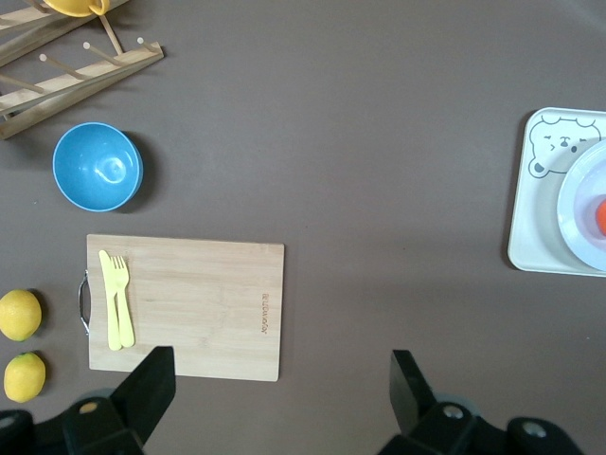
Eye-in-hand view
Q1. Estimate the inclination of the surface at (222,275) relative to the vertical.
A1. 89°

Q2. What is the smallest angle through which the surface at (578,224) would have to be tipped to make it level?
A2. 1°

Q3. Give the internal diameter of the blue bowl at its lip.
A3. 12.2 centimetres

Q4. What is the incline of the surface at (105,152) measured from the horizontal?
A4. 19°

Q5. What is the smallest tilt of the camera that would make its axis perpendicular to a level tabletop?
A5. 5°

